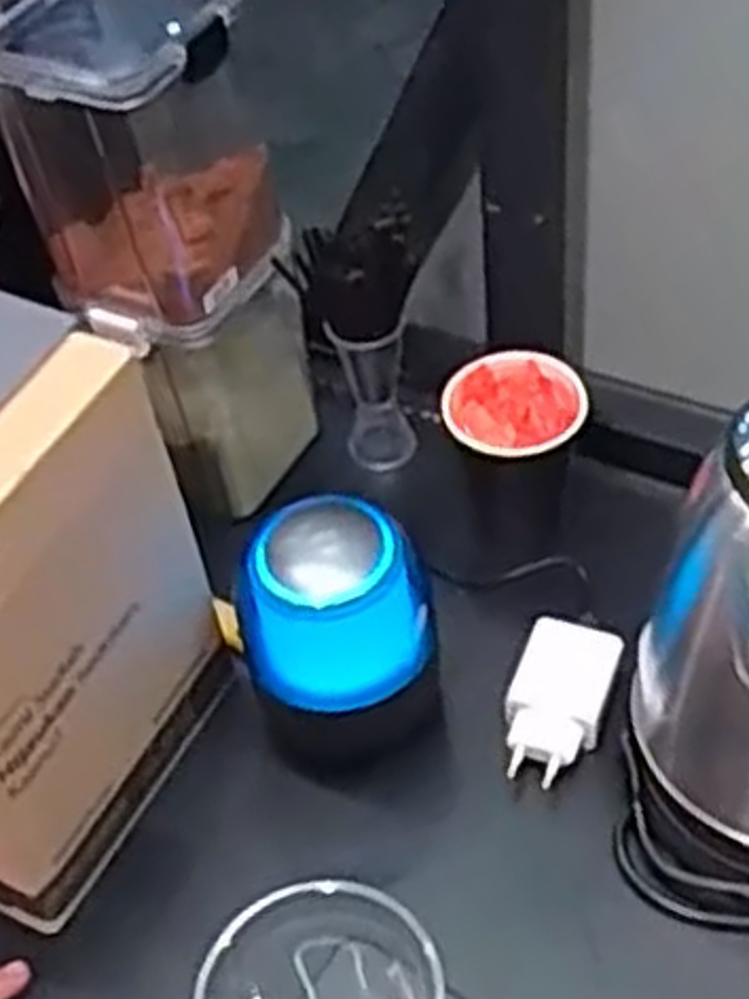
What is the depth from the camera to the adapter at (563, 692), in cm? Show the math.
Opposite edges: (588, 626), (541, 788)
True size across the view ~ 8.9 cm
Size in the image = sqrt((588 - 541)**2 + (788 - 626)**2) = 169 px
Focal length ~ 1400 px
Distance from the camera = focal length * true size / size in the image = 1400 * 8.9 / 169 = 73.7 cm
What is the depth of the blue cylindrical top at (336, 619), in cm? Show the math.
Opposite edges: (336, 495), (336, 715)
True size across the view ~ 10.8 cm
Size in the image = 715 - 495 = 220 px
Distance from the camera = focal length * true size / size in the image = 1400 * 10.8 / 220 = 68.7 cm
